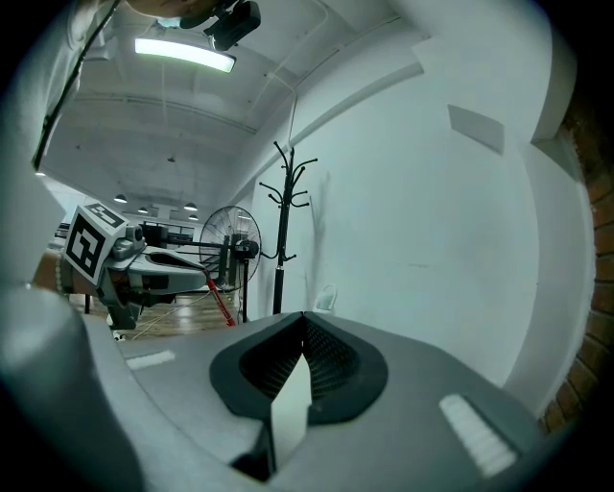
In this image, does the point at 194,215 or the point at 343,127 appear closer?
the point at 343,127

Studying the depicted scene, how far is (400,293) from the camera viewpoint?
0.491m

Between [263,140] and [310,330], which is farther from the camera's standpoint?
[263,140]

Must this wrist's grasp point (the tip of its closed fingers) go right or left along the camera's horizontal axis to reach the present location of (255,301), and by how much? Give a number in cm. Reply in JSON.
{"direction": "left", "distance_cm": 58.4}

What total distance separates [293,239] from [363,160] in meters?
0.720

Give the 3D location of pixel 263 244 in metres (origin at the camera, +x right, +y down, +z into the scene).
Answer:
(-0.483, 0.030, 1.620)

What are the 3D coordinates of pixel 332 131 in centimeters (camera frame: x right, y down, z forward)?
(19.4, -80.3, 89.6)

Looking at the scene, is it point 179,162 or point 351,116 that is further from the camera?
point 179,162

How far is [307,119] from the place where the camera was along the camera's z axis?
1.080m

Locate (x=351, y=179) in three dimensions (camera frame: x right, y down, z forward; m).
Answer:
(0.252, -0.344, 0.741)

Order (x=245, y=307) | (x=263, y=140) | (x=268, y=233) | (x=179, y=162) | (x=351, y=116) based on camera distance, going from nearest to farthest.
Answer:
(x=351, y=116) < (x=245, y=307) < (x=268, y=233) < (x=263, y=140) < (x=179, y=162)

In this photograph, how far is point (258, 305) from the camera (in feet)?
5.018

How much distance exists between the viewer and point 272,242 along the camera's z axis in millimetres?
1410

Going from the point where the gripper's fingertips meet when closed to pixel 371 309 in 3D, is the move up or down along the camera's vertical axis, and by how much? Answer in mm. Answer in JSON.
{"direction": "down", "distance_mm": 246}

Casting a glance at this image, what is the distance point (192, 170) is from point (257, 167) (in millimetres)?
3188

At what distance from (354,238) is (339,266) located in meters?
0.169

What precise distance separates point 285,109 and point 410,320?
2573 mm

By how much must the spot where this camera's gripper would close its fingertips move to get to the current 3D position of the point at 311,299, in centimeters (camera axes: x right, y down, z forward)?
(4.3, 31.1, 77.8)

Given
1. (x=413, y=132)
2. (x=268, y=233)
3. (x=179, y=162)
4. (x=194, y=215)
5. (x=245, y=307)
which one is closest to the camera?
(x=413, y=132)

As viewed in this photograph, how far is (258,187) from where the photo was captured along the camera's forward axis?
78.85 inches

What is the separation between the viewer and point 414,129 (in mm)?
463

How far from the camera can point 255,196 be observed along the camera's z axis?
2.065 meters

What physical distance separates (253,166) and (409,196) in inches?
94.44

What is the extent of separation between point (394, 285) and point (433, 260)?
175mm

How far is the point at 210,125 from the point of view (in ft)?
7.294

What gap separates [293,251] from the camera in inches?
43.27

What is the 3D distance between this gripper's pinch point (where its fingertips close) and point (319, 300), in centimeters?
40.9
